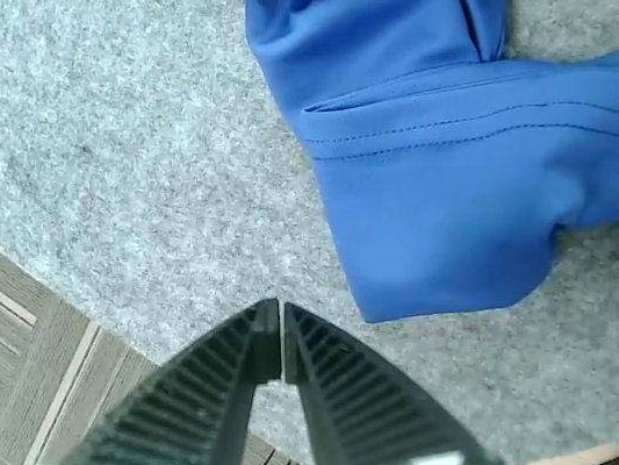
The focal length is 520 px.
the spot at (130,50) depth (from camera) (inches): 9.9
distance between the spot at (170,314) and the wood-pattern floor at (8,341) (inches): 42.2
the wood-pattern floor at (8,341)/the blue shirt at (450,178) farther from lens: wood-pattern floor
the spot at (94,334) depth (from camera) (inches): 43.0
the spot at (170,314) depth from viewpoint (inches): 10.4
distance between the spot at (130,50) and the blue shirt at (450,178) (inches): 6.6
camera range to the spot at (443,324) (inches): 9.0
